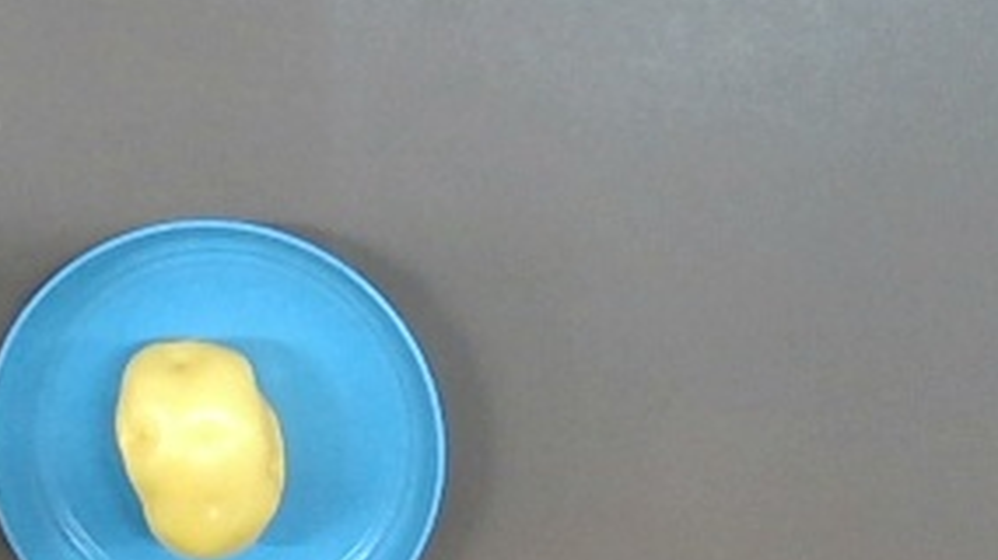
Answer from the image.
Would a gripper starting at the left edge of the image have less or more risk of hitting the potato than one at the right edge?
more

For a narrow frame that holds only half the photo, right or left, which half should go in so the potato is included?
left

